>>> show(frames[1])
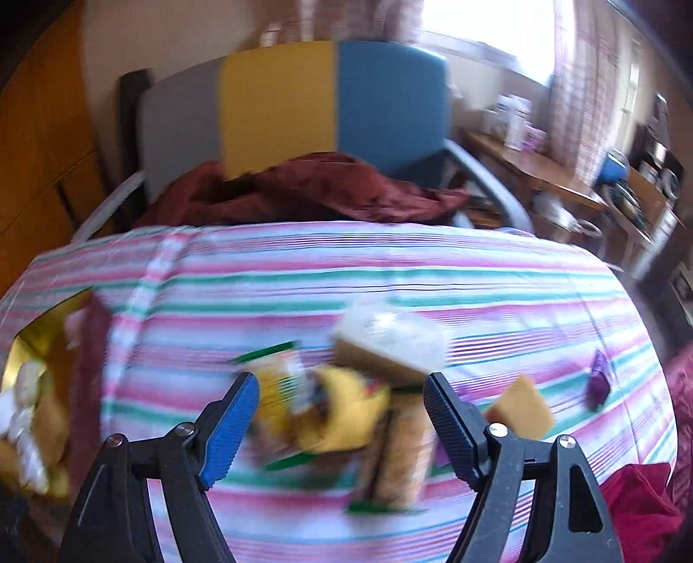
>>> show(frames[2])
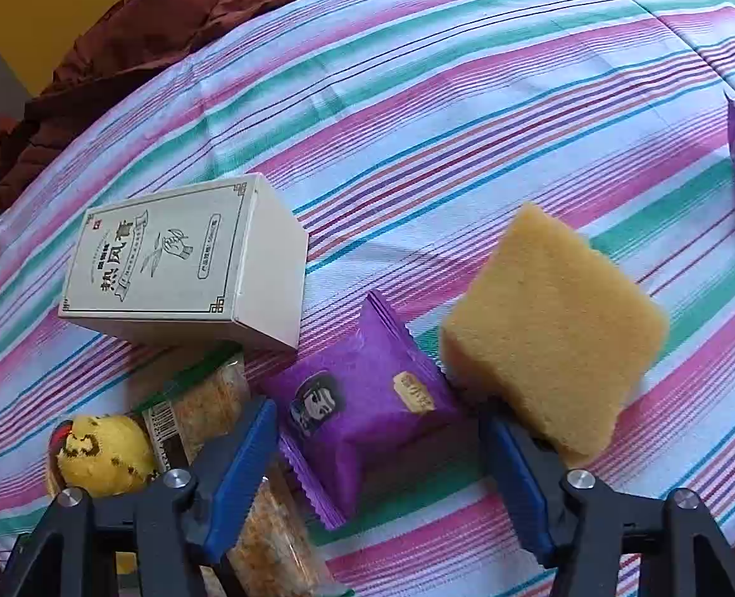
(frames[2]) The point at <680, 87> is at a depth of 5.8 inches.
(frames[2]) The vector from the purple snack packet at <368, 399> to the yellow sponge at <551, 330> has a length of 2.2 inches.
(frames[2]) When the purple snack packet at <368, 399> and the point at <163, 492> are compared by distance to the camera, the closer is the point at <163, 492>.
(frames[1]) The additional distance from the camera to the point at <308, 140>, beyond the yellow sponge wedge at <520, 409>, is 21.6 inches.
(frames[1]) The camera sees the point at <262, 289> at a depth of 11.9 inches.
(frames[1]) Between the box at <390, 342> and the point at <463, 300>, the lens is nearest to the box at <390, 342>.
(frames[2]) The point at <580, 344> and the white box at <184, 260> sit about 4.8 inches from each other.
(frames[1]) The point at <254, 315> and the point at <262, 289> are 1.5 inches apart.
